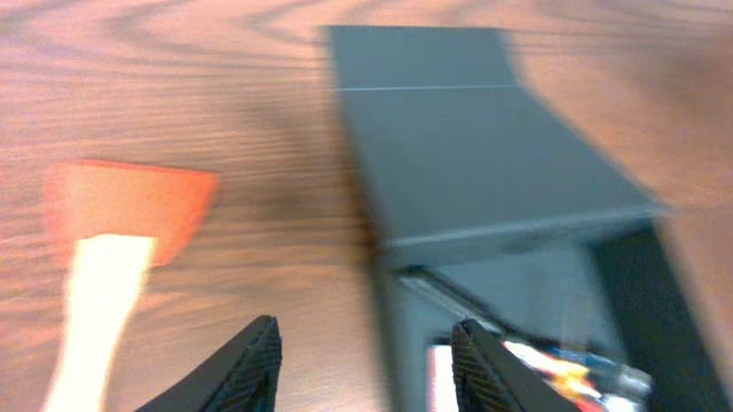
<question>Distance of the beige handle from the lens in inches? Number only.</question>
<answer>10.0</answer>
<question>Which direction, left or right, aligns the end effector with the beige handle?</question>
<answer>left</answer>
